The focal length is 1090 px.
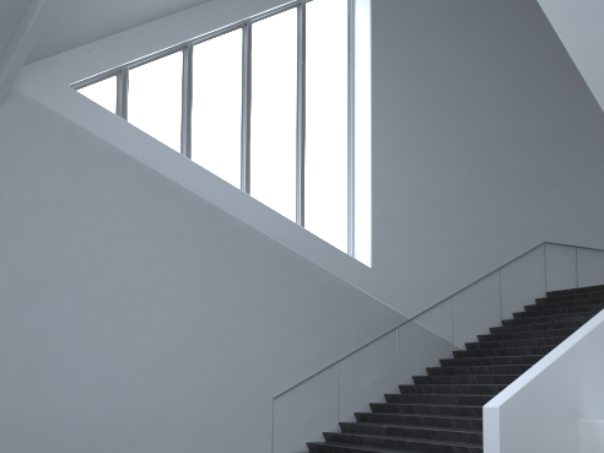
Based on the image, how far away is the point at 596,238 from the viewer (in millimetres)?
25204

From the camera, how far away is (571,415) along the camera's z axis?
542 inches

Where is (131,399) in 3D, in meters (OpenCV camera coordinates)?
(-2.67, 2.72, 17.06)

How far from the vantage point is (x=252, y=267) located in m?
18.8

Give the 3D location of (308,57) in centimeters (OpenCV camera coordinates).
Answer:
(13, -326, 2101)

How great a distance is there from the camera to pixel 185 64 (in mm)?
19075

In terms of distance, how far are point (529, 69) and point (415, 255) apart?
5772 mm

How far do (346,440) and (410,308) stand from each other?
11.7 ft

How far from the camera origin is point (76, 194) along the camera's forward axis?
16855mm

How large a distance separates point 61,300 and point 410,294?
7430mm

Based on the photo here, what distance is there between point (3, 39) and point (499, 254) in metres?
11.8

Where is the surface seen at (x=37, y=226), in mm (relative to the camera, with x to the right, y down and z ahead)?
(-3976, 1, 16368)

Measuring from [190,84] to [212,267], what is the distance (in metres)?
3.28

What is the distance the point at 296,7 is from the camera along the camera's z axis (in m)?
20.9

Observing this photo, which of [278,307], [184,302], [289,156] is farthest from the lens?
[289,156]

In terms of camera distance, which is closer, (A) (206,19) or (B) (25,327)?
(B) (25,327)

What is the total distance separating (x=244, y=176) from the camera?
1959cm

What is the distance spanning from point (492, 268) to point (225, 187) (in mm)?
6917

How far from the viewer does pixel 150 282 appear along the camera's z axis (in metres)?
17.5

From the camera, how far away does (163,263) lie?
1771 cm

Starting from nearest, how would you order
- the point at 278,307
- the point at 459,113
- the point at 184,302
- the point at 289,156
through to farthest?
the point at 184,302
the point at 278,307
the point at 289,156
the point at 459,113

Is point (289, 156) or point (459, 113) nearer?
point (289, 156)

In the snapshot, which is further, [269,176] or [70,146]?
[269,176]
